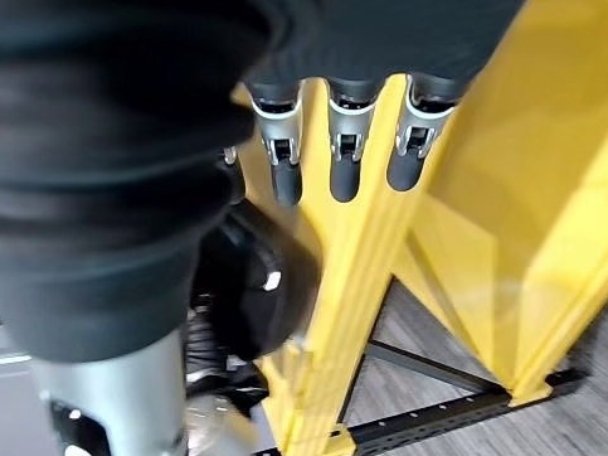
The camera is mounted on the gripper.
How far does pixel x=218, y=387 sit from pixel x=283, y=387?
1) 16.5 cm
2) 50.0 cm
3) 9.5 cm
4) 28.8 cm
3
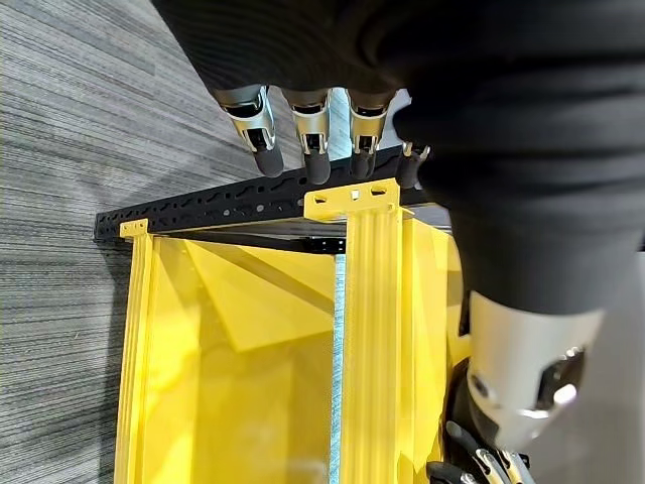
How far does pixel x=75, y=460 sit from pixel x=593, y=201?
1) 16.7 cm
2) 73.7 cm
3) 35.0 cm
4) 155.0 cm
2
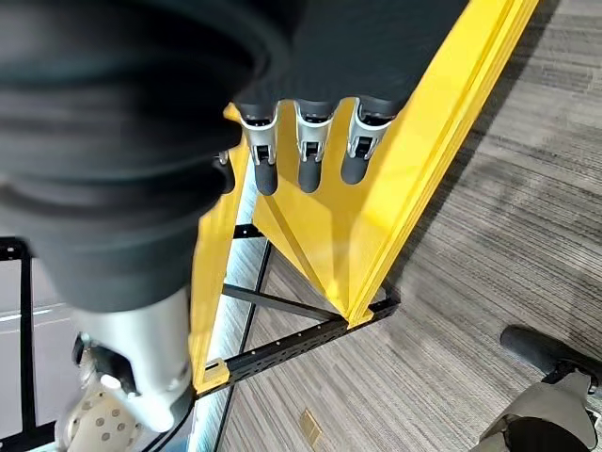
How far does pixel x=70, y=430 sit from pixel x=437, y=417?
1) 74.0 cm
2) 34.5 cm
1
